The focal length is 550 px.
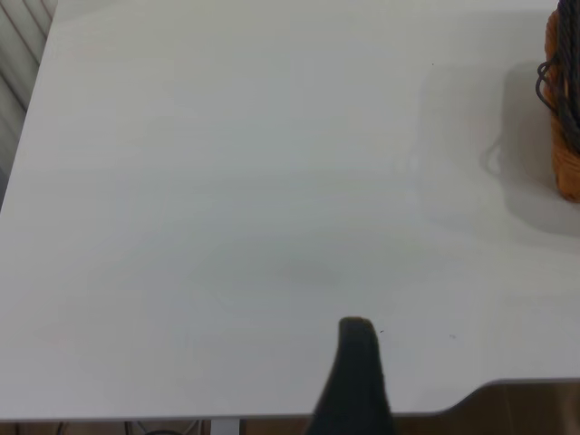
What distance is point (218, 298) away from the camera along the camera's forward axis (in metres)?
0.472

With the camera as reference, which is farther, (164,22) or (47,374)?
(164,22)

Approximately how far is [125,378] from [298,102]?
31.1 cm

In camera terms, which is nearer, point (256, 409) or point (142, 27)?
point (256, 409)

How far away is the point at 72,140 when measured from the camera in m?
0.553

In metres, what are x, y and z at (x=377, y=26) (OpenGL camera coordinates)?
(0.090, 0.219, -0.618)

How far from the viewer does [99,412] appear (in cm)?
42.2

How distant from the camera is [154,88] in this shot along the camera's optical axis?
58.2cm

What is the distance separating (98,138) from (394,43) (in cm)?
32.7

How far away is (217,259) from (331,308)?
109 mm

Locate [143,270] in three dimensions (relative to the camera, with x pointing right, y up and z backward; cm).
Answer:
(-13.3, -4.1, -48.5)

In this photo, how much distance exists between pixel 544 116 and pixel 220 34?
1.146ft

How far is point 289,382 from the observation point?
0.437 meters

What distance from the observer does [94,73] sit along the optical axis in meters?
0.593

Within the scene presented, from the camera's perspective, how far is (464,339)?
44.8 cm

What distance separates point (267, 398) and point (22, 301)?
224 millimetres

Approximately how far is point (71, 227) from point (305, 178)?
21.9 centimetres

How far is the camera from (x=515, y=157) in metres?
0.529

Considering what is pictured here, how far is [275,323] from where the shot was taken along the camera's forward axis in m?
0.461

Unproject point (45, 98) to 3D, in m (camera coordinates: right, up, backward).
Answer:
(-0.258, 0.130, -0.579)
